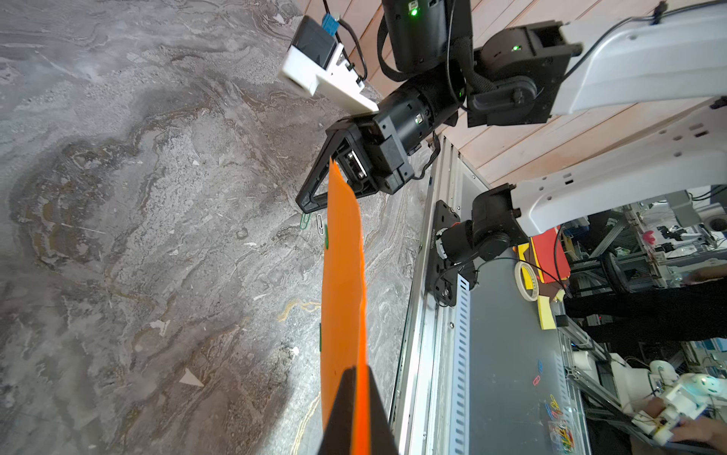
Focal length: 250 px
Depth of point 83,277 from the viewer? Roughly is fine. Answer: Approx. 19 cm
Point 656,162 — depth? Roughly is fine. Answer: Approx. 28 cm
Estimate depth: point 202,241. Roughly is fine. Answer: Approx. 25 cm
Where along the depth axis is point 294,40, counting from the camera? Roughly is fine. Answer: Approx. 19 cm
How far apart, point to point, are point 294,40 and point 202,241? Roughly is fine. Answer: Approx. 18 cm
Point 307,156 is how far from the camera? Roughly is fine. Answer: Approx. 36 cm
